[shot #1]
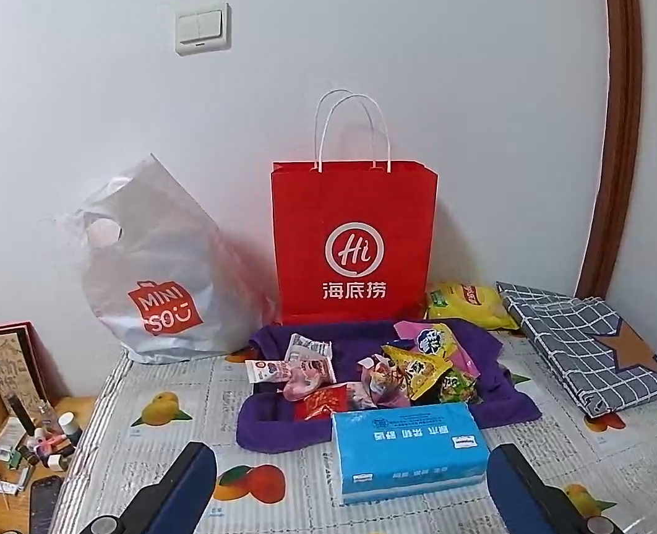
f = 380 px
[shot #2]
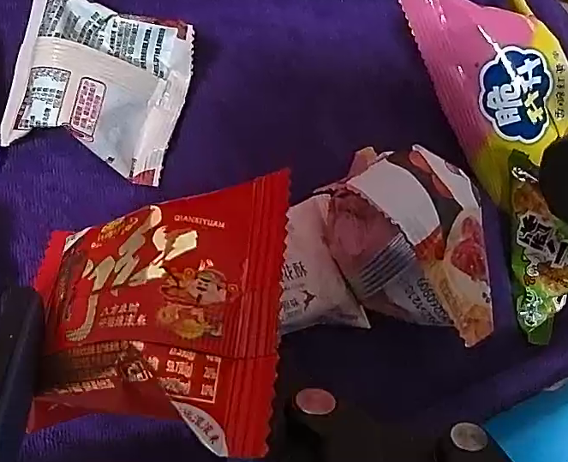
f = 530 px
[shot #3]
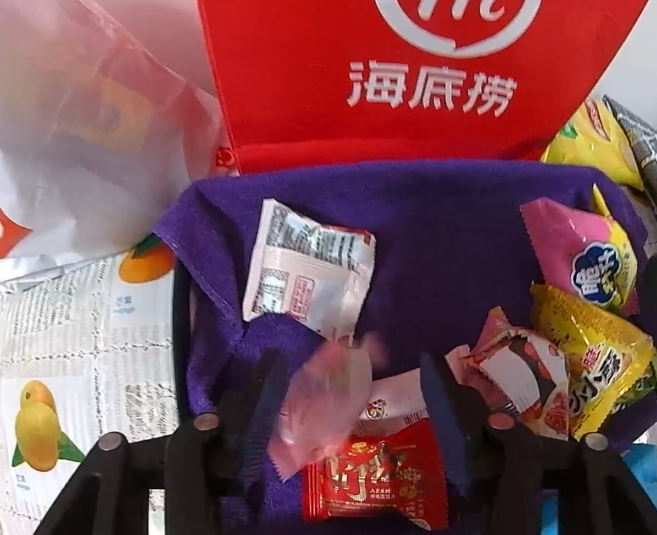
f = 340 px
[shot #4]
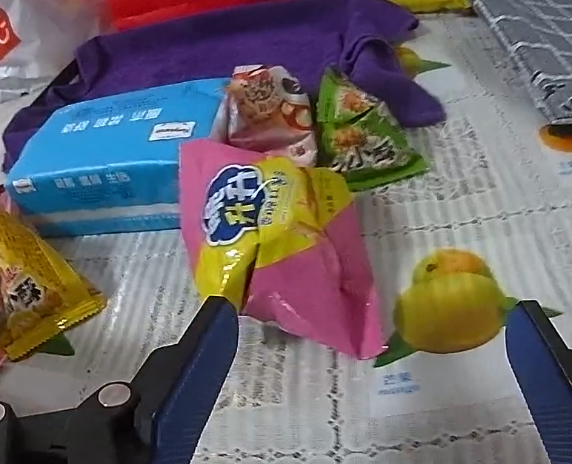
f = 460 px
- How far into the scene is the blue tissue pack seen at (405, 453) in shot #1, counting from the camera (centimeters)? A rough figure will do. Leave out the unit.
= 32
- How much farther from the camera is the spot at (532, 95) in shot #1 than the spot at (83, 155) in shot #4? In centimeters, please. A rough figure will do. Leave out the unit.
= 34
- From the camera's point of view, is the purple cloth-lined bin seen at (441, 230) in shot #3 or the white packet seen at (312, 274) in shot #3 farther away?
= purple cloth-lined bin
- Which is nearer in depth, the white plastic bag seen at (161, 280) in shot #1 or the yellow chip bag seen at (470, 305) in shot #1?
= white plastic bag
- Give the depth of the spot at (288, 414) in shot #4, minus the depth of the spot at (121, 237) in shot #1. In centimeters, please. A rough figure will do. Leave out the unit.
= -23
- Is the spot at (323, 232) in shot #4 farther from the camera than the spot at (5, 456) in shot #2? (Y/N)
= Y
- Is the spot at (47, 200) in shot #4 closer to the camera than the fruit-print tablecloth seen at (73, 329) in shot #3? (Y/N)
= N
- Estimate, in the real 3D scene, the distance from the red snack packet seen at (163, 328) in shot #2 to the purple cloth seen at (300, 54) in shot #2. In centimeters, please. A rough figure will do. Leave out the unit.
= 17
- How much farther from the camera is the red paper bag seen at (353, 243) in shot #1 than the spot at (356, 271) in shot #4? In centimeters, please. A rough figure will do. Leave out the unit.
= 34
